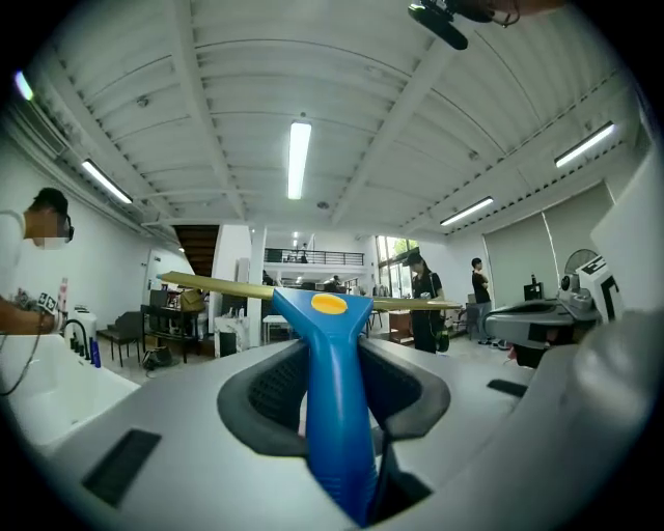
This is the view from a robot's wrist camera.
the spot at (474, 253) camera depth: 12.3 ft.
the spot at (449, 218) camera distance: 9.8 ft.
the spot at (468, 241) depth (from camera): 12.9 ft.
